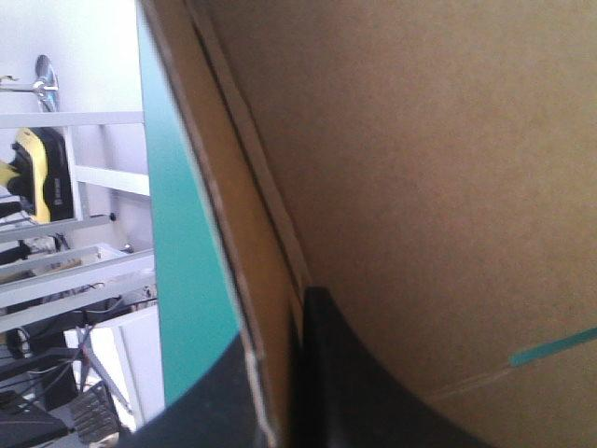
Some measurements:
Query: Find which of pixel (74, 170) and pixel (154, 333) lies farther from the camera.
Result: Pixel (74, 170) sits farther back.
Query: Find which of pixel (52, 91) and pixel (167, 259) lies farther from the camera.
Result: Pixel (52, 91) sits farther back.
Query: From where this photo was taken, how far away is pixel (86, 105) (m)?
Result: Looks like 2.0 meters.
Query: Tell me the distance between the camera and pixel (44, 133). (in m)
Result: 2.1 meters.
Query: Determine whether pixel (52, 215) is located at a distance greater than 4 meters from the camera. Write 1 for yes and 0 for no.
Result: 0
